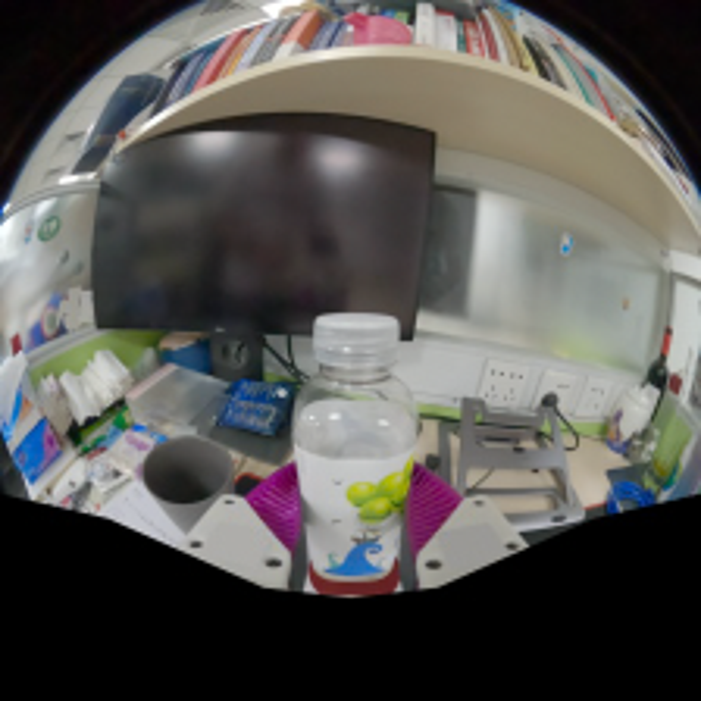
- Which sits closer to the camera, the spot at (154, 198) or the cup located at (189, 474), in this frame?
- It looks like the cup located at (189, 474) is nearer.
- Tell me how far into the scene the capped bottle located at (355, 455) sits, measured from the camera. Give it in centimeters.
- Roughly 9.4 centimeters.
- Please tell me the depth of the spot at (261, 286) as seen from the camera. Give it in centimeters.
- I'd estimate 34.4 centimeters.
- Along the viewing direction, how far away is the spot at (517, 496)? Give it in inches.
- I'd say 11.2 inches.
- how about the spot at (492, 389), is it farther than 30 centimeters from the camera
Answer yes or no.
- yes
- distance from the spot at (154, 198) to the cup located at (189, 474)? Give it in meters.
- About 0.369 meters apart.
